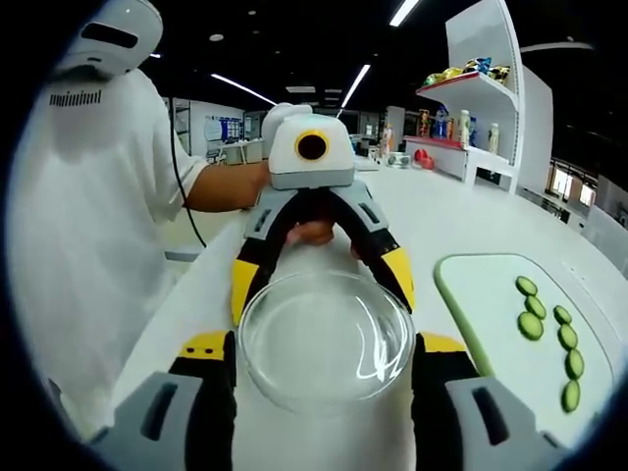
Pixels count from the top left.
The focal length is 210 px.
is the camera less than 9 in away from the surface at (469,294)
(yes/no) yes
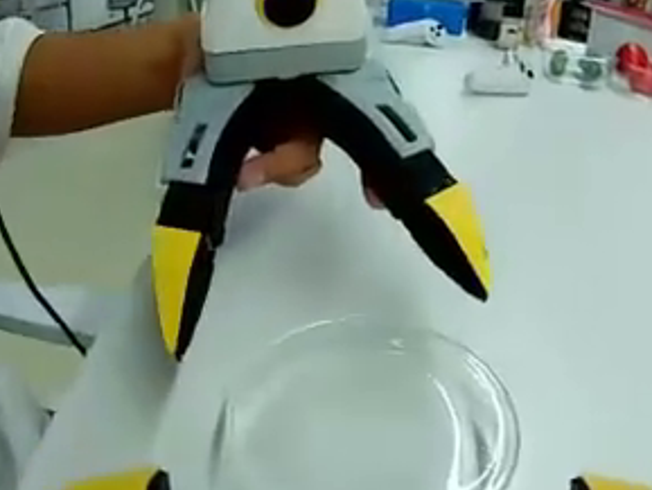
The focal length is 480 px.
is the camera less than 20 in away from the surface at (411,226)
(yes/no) yes
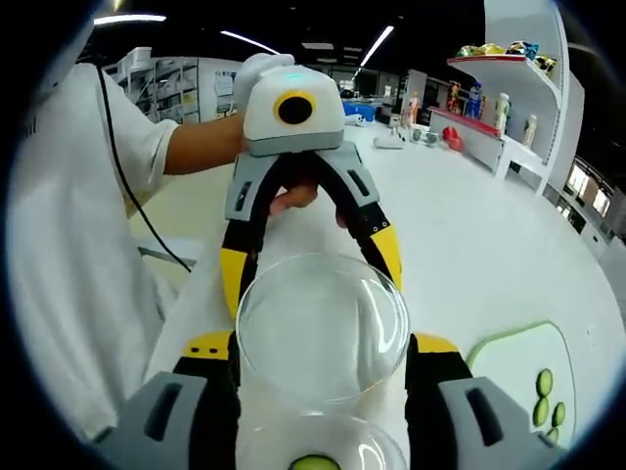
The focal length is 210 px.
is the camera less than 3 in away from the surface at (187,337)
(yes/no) no
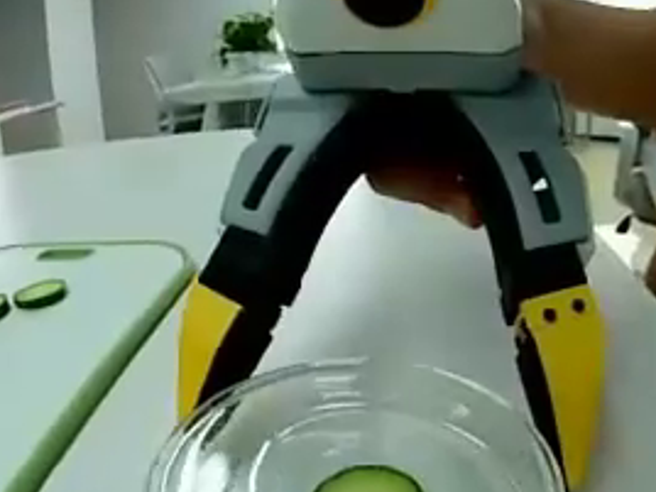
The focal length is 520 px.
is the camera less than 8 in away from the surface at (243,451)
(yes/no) yes
